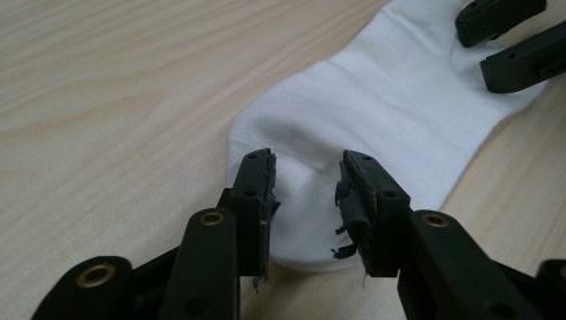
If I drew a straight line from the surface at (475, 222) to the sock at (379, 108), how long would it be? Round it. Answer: 6 centimeters.
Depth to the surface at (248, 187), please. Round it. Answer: 8 centimeters.
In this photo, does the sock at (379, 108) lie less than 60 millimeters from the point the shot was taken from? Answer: Nope.
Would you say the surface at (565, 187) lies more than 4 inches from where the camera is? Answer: Yep.
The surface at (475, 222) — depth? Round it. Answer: 12 centimeters.
